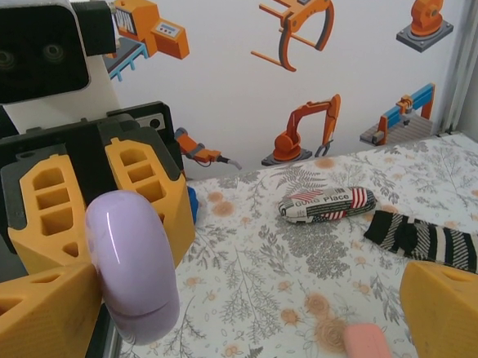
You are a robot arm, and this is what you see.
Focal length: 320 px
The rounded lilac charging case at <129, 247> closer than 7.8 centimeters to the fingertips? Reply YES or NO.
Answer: YES.
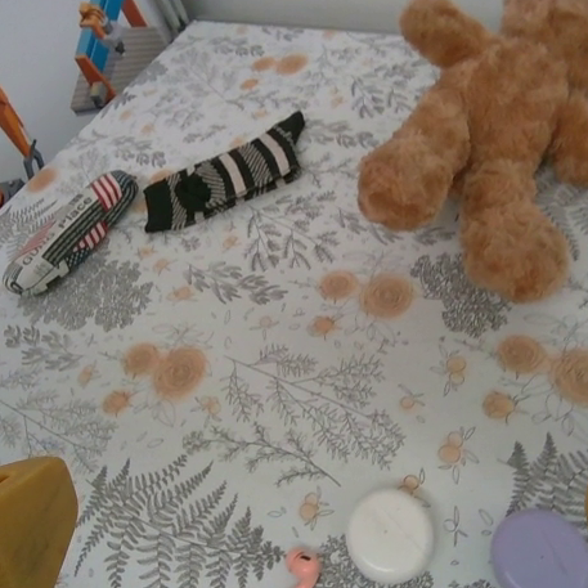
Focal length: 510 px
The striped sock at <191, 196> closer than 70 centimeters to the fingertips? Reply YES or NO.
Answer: YES.
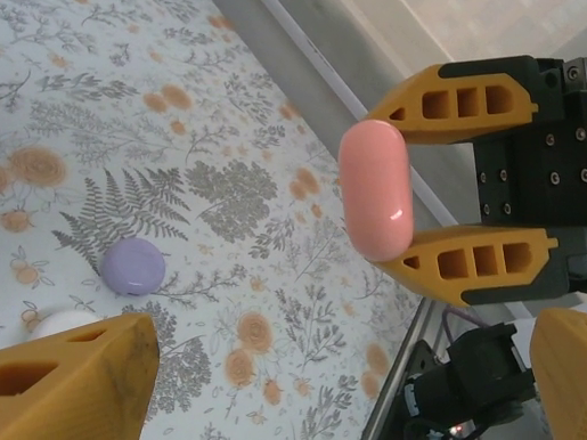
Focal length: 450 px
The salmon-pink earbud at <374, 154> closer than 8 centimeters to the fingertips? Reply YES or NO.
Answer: YES.
